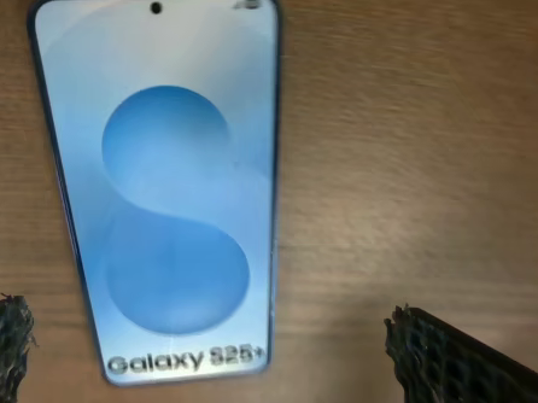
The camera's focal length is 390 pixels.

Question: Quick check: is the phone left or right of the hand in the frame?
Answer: Left.

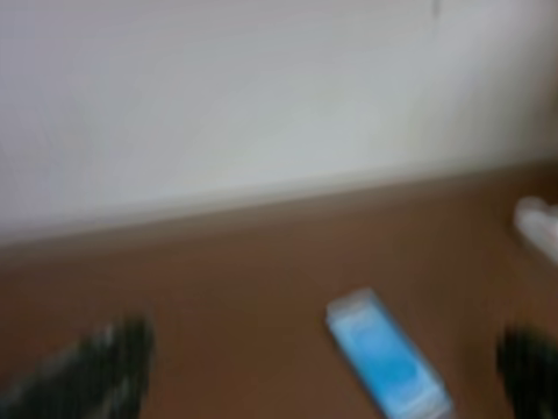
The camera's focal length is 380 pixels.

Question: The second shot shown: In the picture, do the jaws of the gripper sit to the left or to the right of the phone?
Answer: Left.

